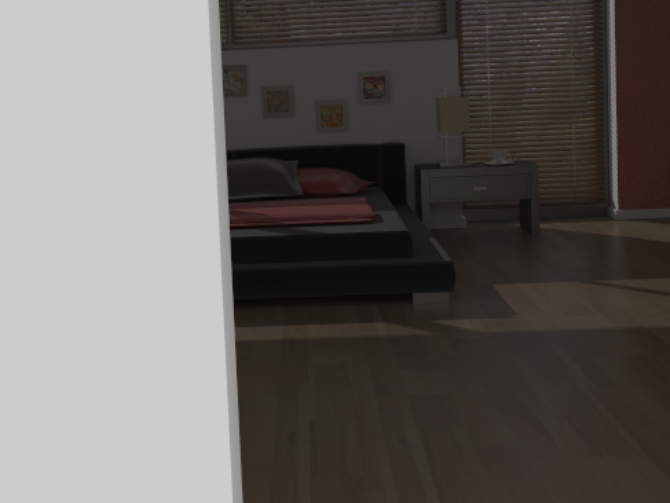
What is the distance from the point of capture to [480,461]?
334 cm

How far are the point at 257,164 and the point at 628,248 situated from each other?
83.5 inches

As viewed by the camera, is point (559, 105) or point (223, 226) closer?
point (223, 226)

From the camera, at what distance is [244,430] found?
3656mm

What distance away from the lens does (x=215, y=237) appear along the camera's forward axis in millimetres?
1535

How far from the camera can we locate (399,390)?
406 centimetres

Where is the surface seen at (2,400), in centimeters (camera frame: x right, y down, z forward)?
(-43, 19, 156)

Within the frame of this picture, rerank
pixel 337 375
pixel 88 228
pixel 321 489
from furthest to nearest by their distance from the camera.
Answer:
1. pixel 337 375
2. pixel 321 489
3. pixel 88 228

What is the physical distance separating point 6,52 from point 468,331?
358 centimetres

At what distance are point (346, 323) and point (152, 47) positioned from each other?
3674 millimetres

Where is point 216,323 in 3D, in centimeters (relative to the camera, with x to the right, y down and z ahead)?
(-15, 9, 155)

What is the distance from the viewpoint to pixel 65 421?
1.57 meters

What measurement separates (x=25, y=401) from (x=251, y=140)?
20.7ft

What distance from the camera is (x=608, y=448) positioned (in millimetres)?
3418

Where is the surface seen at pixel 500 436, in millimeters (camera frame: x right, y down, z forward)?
(464, 522, 3549)

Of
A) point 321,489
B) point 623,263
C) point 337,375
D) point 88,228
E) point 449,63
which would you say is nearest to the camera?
point 88,228

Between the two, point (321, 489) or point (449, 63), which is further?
point (449, 63)

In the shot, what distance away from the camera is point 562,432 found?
11.7ft

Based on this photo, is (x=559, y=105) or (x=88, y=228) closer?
(x=88, y=228)

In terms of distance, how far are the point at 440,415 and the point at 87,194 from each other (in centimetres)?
240

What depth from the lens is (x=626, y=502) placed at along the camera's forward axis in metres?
3.02

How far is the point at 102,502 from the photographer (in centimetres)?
158

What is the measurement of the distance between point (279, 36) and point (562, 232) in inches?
87.6
